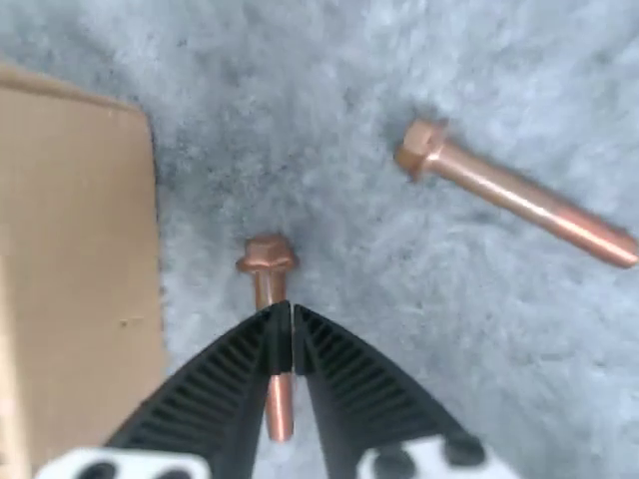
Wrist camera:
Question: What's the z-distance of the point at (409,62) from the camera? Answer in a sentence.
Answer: In camera coordinates, the point at (409,62) has a depth of 12.7 cm.

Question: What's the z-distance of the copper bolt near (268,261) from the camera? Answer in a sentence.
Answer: In camera coordinates, the copper bolt near (268,261) has a depth of 13.8 cm.

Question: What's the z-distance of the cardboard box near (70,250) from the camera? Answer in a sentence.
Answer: In camera coordinates, the cardboard box near (70,250) has a depth of 11.7 cm.

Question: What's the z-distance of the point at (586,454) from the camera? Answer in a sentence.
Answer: In camera coordinates, the point at (586,454) has a depth of 13.9 cm.

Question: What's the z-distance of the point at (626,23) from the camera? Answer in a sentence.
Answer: In camera coordinates, the point at (626,23) has a depth of 10.8 cm.

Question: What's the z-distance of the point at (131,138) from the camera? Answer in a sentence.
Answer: In camera coordinates, the point at (131,138) has a depth of 13.5 cm.

